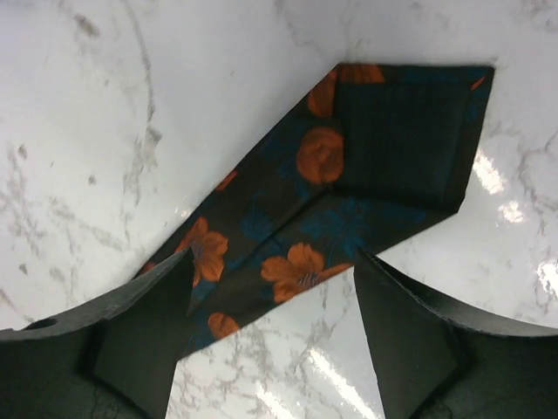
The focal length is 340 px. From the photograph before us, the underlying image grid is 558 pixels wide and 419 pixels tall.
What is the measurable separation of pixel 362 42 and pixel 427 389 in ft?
0.384

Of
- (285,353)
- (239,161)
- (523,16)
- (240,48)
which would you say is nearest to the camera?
(523,16)

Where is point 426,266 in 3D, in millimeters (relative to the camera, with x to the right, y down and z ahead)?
(72, 27, 164)

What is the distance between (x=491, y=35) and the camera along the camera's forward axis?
0.118m

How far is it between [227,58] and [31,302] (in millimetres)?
257

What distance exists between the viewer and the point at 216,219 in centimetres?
17.3

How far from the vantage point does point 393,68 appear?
12.9 cm

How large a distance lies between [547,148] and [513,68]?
0.034 metres

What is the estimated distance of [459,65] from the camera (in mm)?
124

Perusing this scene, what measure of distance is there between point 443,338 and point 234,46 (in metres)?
0.131

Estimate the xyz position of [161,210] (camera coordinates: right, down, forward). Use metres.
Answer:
(-0.065, 0.000, 0.192)

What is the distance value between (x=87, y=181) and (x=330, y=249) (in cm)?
14.5

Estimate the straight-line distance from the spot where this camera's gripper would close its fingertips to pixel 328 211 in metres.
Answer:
0.034

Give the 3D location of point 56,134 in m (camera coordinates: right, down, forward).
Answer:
(-0.123, -0.042, 0.188)

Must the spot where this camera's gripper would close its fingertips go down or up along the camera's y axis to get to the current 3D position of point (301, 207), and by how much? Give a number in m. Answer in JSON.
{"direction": "up", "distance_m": 0.022}

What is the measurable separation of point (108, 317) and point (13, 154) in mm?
183

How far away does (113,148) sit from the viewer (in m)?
0.182

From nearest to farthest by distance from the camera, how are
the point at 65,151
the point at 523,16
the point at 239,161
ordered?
1. the point at 523,16
2. the point at 239,161
3. the point at 65,151

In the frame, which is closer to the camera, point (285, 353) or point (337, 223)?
point (337, 223)

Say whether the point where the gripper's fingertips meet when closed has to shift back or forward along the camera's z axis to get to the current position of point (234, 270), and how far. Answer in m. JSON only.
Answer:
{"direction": "forward", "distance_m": 0.034}

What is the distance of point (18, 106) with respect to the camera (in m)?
0.187

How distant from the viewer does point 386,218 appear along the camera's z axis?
154mm

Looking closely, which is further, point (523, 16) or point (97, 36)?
point (97, 36)

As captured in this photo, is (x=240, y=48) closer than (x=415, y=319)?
No

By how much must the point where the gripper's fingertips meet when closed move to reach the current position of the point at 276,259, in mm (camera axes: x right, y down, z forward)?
(2, 5, 27)

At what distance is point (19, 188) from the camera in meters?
0.216

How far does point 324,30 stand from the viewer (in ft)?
0.428
